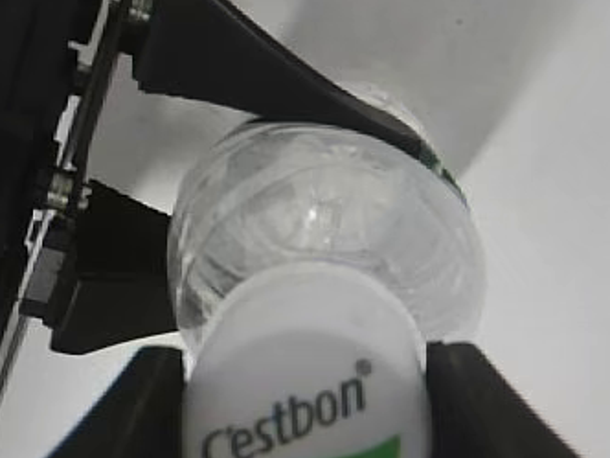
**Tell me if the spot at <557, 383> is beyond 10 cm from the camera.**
Yes.

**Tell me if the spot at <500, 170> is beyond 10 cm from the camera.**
Yes.

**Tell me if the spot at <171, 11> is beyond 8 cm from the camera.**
Yes.

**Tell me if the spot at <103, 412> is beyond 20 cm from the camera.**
No.

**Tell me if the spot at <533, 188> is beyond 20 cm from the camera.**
Yes.

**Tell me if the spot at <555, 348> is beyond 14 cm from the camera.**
Yes.

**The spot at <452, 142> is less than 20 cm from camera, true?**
No.

